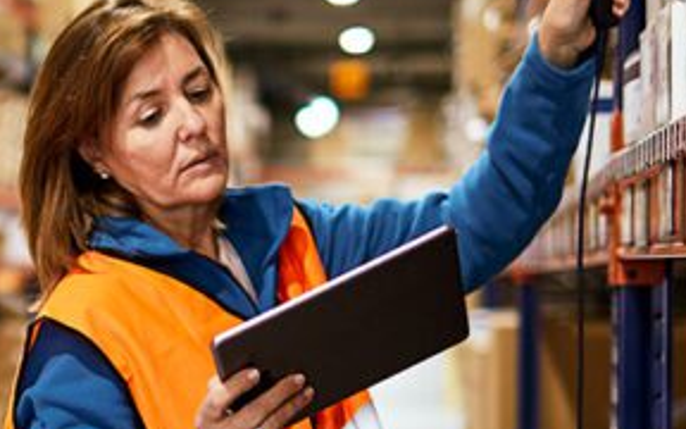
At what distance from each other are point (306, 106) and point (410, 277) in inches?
920

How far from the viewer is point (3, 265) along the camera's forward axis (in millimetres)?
9112

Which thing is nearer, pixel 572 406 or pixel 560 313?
pixel 572 406

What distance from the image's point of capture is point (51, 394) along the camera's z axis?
59.0 inches

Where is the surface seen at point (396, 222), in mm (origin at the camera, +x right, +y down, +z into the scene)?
(87, 14, 1968)

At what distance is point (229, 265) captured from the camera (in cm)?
176

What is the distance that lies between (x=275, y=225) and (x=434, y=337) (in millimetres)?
390

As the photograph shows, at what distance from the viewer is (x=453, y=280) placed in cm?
146

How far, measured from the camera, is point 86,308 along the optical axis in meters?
1.53

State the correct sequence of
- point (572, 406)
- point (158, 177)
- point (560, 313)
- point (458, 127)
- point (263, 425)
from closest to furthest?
point (263, 425)
point (158, 177)
point (572, 406)
point (560, 313)
point (458, 127)

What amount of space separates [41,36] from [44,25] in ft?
0.33

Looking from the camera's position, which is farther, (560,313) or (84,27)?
(560,313)

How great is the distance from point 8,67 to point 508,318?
19.8 feet

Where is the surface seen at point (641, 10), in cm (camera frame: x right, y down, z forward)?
(50, -34, 204)

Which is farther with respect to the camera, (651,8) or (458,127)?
(458,127)

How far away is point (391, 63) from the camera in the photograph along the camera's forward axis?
22.9 m

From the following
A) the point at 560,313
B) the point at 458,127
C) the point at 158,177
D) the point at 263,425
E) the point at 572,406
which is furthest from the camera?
the point at 458,127

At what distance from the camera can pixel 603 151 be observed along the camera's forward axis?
105 inches

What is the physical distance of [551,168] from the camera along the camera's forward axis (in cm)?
182

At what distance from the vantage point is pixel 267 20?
19488mm

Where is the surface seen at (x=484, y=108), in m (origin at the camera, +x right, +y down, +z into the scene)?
(0.60, -0.45, 5.14)

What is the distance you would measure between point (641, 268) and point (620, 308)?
0.25 ft

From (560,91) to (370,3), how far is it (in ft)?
55.1
